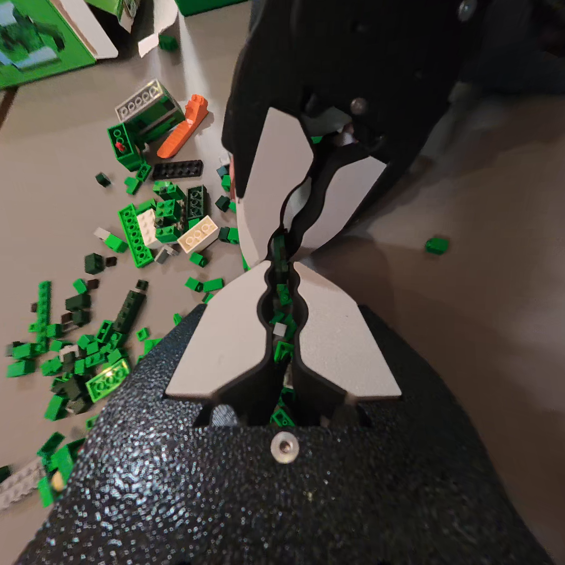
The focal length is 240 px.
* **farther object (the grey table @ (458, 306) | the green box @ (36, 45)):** The green box
